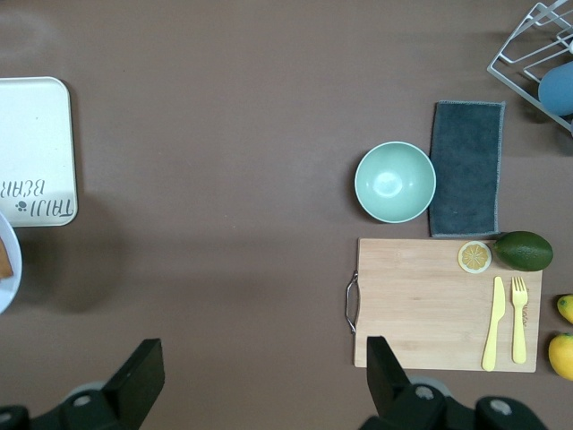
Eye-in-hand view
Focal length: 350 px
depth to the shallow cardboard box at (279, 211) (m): Shallow cardboard box not visible
